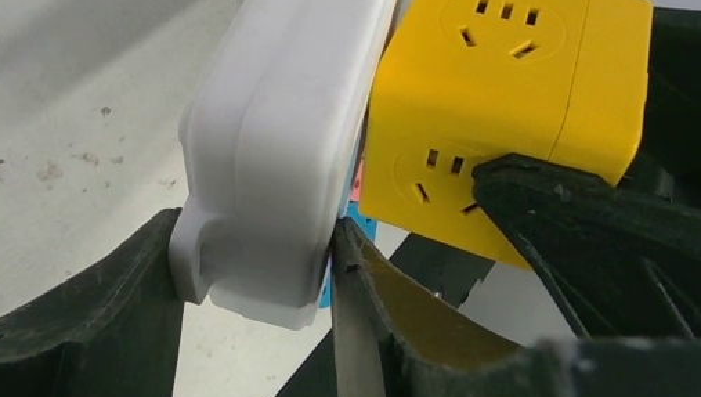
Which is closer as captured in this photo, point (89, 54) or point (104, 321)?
point (104, 321)

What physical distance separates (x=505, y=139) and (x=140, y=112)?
165 millimetres

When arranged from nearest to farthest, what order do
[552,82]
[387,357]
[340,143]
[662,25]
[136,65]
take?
1. [387,357]
2. [340,143]
3. [552,82]
4. [662,25]
5. [136,65]

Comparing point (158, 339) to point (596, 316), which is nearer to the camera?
point (158, 339)

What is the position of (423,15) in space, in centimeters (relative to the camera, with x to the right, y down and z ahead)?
(1.8, -4.7, 15.3)

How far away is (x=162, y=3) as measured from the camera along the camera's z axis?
0.786 feet

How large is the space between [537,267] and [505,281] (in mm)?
487

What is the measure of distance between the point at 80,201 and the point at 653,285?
20.1 centimetres

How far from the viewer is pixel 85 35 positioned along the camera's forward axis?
21.7cm

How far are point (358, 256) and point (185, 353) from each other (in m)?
0.224

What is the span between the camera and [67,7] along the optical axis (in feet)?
0.683

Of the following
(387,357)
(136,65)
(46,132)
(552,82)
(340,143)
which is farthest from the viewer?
(136,65)

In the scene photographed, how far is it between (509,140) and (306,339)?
10.90 inches

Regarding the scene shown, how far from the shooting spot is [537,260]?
0.496 ft

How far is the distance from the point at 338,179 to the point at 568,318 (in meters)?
0.079

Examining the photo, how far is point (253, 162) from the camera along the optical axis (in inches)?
4.14

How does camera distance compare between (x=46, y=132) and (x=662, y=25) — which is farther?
(x=46, y=132)

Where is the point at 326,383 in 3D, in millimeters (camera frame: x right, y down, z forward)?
(-18, 127, 421)

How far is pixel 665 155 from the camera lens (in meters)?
0.205

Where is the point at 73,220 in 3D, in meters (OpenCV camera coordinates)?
(-0.114, 0.009, 0.235)

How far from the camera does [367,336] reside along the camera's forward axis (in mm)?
79

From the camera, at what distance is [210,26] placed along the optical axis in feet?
0.863

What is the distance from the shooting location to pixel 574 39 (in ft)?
0.497
